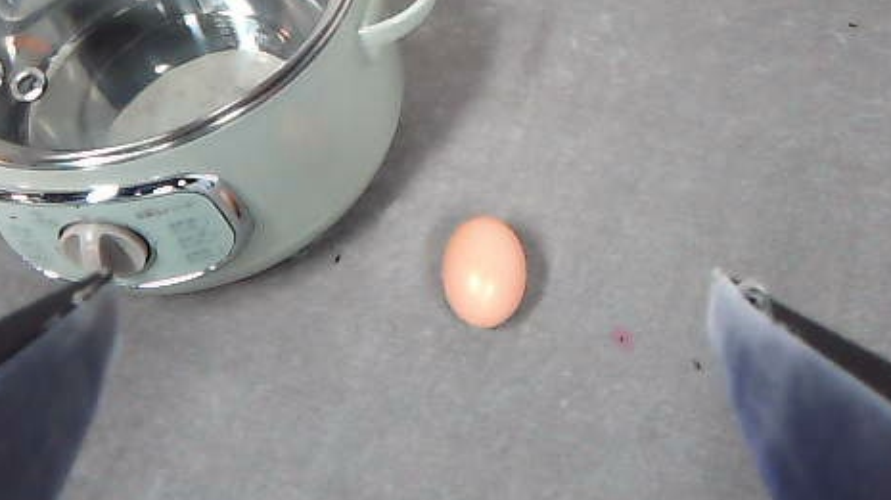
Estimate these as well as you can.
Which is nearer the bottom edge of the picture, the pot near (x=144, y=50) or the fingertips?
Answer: the fingertips
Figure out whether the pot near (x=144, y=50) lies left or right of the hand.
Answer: left
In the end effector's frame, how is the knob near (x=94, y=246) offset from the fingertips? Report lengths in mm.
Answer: left 151 millimeters, down 116 millimeters, forward 225 millimeters
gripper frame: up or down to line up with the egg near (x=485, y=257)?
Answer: down
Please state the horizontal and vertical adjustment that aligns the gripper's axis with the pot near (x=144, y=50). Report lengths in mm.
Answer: left 176 millimeters, down 74 millimeters
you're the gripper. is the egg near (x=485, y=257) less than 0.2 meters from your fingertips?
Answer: no
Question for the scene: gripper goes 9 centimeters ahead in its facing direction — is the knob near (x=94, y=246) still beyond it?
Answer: yes
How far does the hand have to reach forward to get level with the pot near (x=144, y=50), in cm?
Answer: 39.4 centimeters
